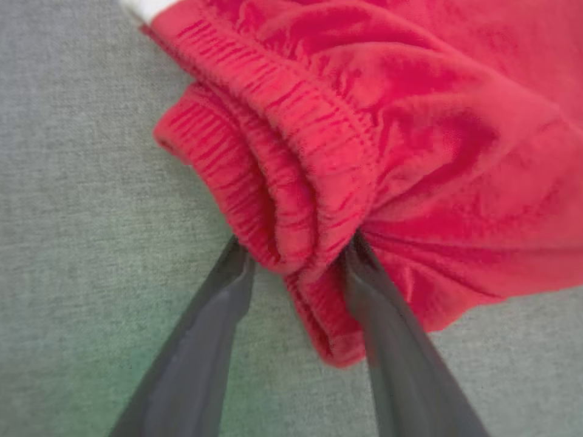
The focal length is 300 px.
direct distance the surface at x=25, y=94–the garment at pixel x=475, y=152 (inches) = 6
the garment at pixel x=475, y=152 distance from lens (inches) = 4
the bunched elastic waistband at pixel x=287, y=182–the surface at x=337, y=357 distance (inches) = 2
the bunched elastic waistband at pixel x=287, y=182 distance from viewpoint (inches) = 3
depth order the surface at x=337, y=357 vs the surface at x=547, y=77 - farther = surface at x=547, y=77
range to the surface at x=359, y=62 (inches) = 4
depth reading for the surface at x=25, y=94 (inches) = 3
